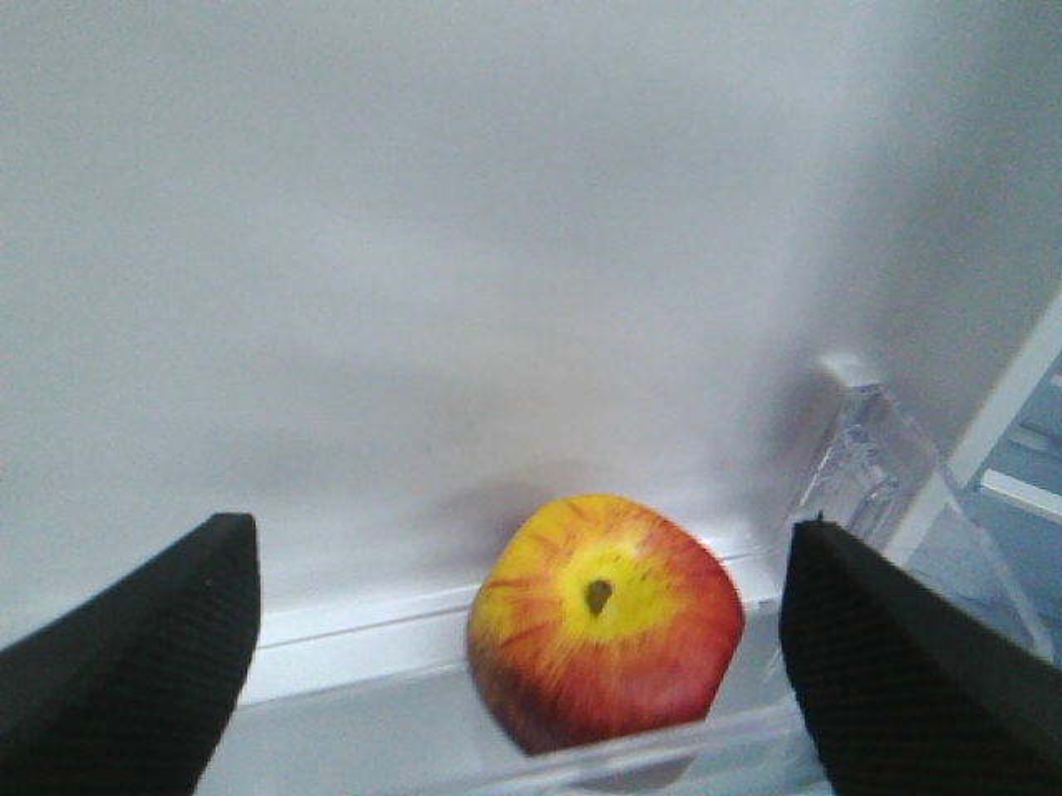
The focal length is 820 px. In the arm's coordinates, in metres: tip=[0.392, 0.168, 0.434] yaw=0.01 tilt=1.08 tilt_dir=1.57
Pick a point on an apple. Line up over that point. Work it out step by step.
Apple: pixel (606, 621)
Where the gripper would land: (517, 761)
Gap right in the picture: about 0.021 m
Gap up in the picture: about 0.029 m
Picture right, in the arm's axes = (cos(yaw), sin(yaw)) = (cos(0.01), sin(0.01)) = (1.000, 0.010)
Picture up, in the arm's axes = (-sin(yaw), cos(yaw)) = (-0.010, 1.000)
Move = gap right * picture right + gap up * picture up = 0.021 * (1.000, 0.010) + 0.029 * (-0.010, 1.000) = (0.021, 0.029) m
New position = tip + move = (0.392, 0.168) + (0.021, 0.029) = (0.413, 0.197) m
Length of the move = sqrt(0.021^2 + 0.029^2) = 0.036 m
Already lined up (within 0.02 m)? 0.036 >= 0.02, so no
